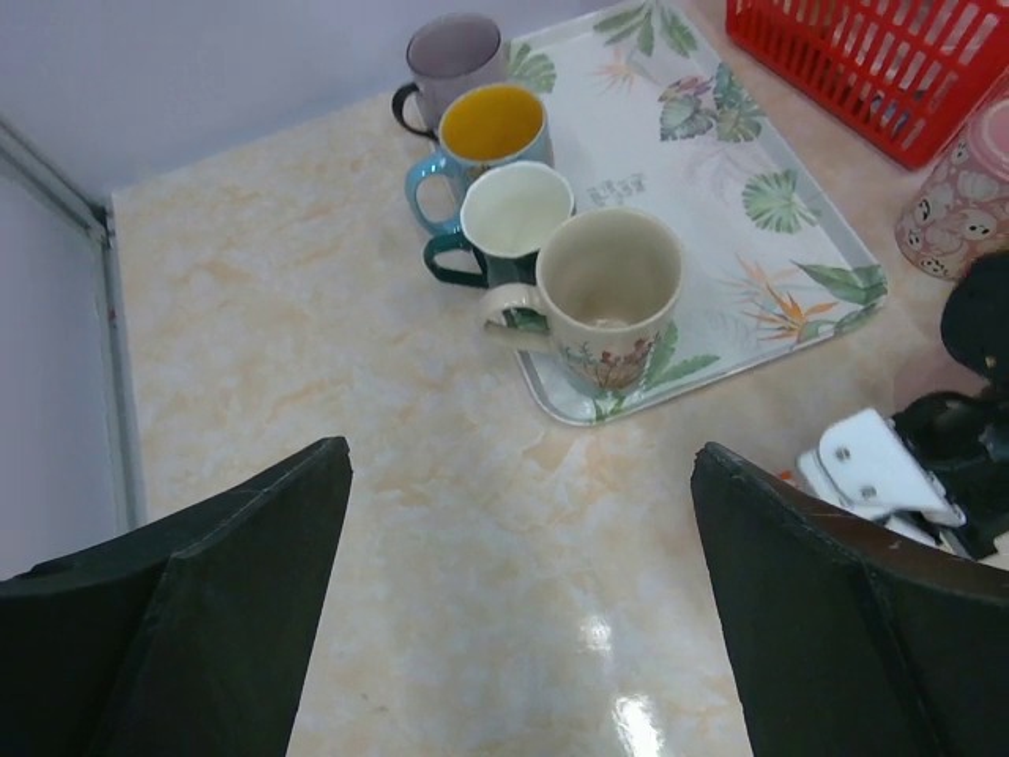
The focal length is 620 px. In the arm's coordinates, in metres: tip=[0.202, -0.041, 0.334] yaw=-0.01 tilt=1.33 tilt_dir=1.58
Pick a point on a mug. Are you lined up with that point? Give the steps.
Mug: pixel (604, 292)
Going straight down, the gripper lands at: (568, 609)
Gap right in the image ≈ 0.038 m
Gap up in the image ≈ 0.217 m
Image right, in the arm's axes = (cos(yaw), sin(yaw)) = (cos(-0.01), sin(-0.01)) = (1.000, -0.010)
Image up, in the arm's axes = (-sin(yaw), cos(yaw)) = (0.010, 1.000)
Move = gap right · image right + gap up · image up = 0.038 · (1.000, -0.010) + 0.217 · (0.010, 1.000) = (0.040, 0.217) m
New position = tip + move = (0.202, -0.041) + (0.040, 0.217) = (0.242, 0.176) m
Distance to move = √(0.040² + 0.217²) = 0.221 m
Lined up (within 0.02 m)? 0.221 ≥ 0.02, so no
